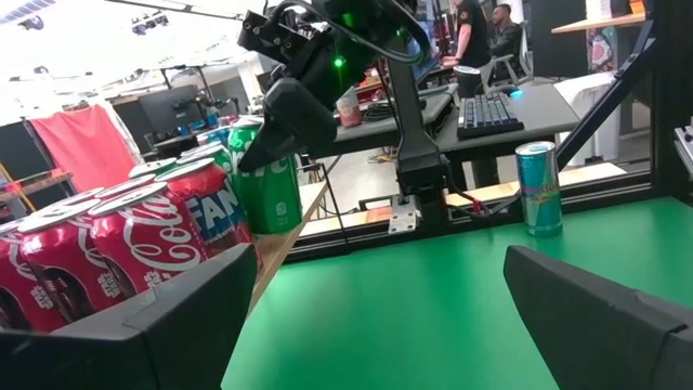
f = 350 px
**Question:** In a sideways sweep starting at the far left edge of the camera view, does the gripper line up with the red Coca-Cola can at (68, 264) after or before its current spot? Answer in JSON.
**Answer:** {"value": "before"}

**Question:** Which side of the green Sprite can at (265, 187) is the inner side, facing the red cola can at (145, 236), in the image, right or left? Answer in JSON.
**Answer:** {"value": "left"}

**Question:** If this were one lens of a stereo pair, which would show the larger disparity between left and right images: the green Sprite can at (265, 187) or the red cola can at (145, 236)? Answer in JSON.
**Answer:** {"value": "the red cola can"}

**Question:** If the camera may only move in a straight line, which of the red cola can at (145, 236) or the green Sprite can at (265, 187) is the shorter trip to bump? Answer in JSON.
**Answer:** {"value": "the red cola can"}

**Question:** If the image were flipped vertically, which would be further left, the red cola can at (145, 236) or the green Sprite can at (265, 187)? Answer in JSON.
**Answer:** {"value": "the red cola can"}

**Question:** To centre the red Coca-Cola can at (68, 264), which direction would be productive to pan, right or left? Answer in JSON.
**Answer:** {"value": "left"}

